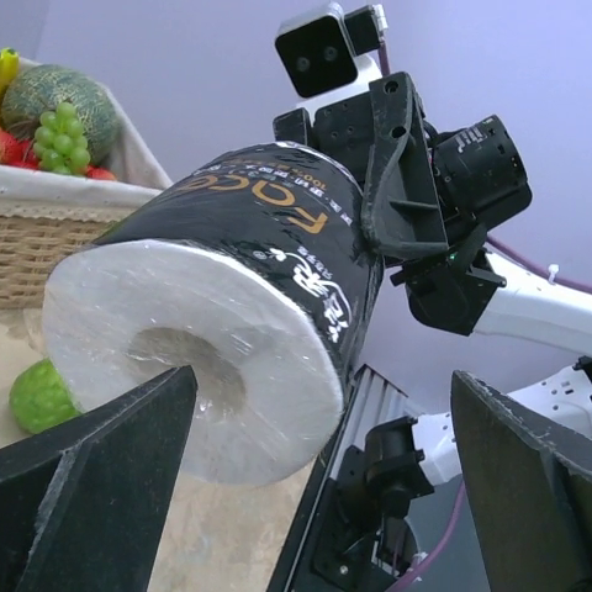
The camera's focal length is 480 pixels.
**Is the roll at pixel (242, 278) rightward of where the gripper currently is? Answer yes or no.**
No.

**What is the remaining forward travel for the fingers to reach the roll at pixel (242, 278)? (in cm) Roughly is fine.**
Roughly 1 centimeter.

